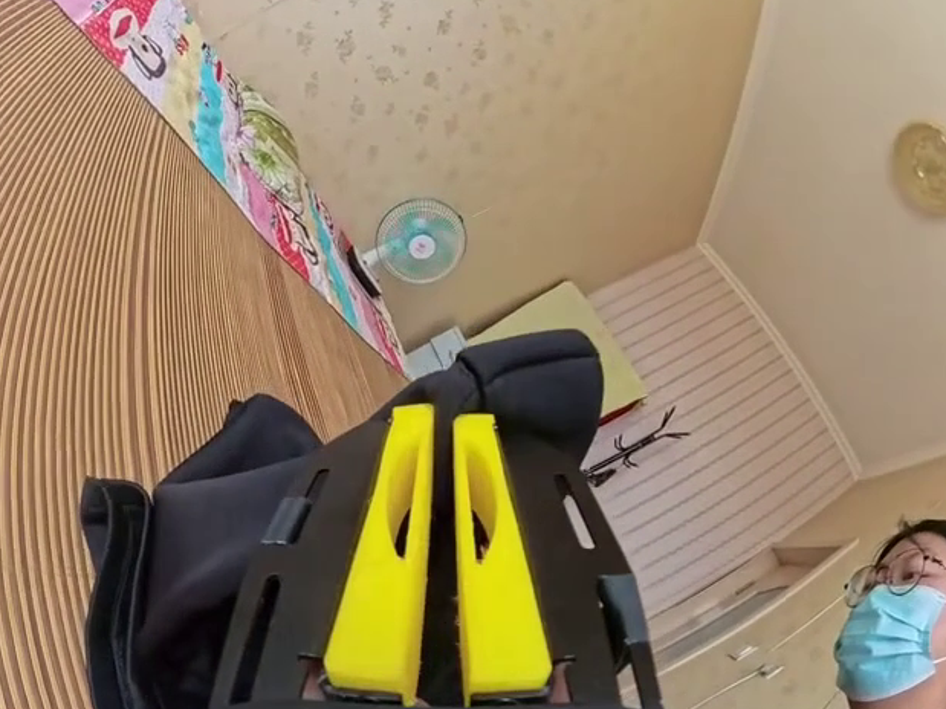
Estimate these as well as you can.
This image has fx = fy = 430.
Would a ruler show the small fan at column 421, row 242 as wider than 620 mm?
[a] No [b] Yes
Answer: [a]
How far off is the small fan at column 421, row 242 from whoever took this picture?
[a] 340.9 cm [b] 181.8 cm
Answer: [b]
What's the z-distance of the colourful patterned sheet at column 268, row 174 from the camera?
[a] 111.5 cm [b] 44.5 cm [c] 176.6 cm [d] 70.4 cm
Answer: [a]
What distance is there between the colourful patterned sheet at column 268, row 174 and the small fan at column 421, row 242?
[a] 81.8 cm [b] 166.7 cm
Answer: [a]
